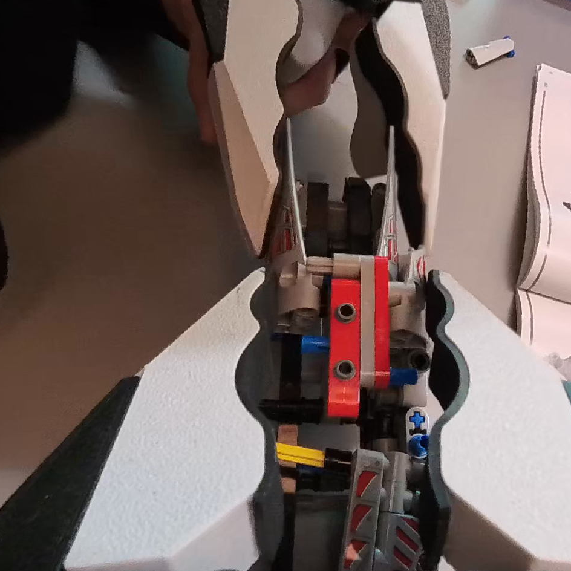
(1) Camera-to-spot at pixel (103, 547) range?
A. 3.6 centimetres B. 6.5 centimetres
Solution: B
(2) Estimate how far from the lens the spot at pixel (496, 303) is.
A. 8.5 centimetres B. 14.3 centimetres C. 5.0 centimetres D. 24.1 centimetres
Solution: D
(3) I need to know which is nearer the camera, the spot at pixel (559, 150) or the spot at pixel (157, 452).
A. the spot at pixel (157, 452) B. the spot at pixel (559, 150)
Solution: A
(4) The spot at pixel (63, 237) from the spot at pixel (103, 547), distance?
A. 90.1 centimetres B. 20.8 centimetres C. 43.3 centimetres D. 10.0 centimetres
Solution: B
(5) What's the camera's distance to the spot at pixel (301, 282)?
A. 15.0 centimetres B. 42.2 centimetres C. 25.2 centimetres
Solution: A
